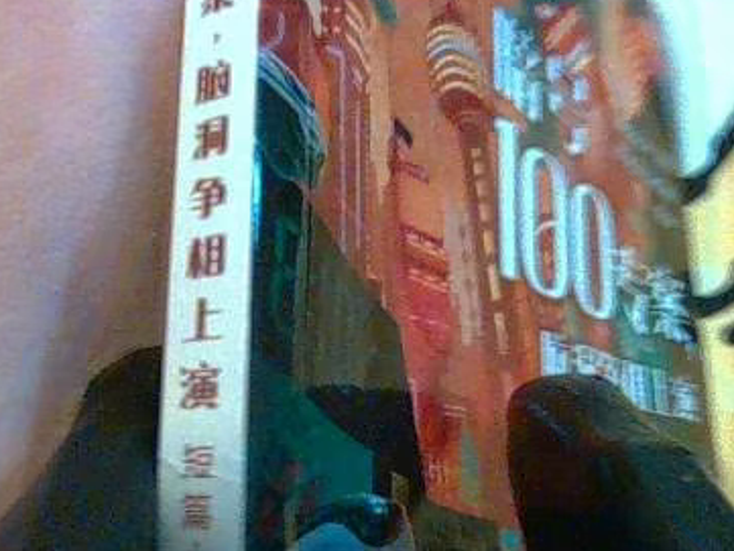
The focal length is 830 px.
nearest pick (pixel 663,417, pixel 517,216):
pixel 517,216
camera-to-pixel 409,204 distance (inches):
5
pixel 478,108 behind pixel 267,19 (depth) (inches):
2
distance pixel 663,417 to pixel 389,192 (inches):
3
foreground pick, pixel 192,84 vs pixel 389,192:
pixel 192,84
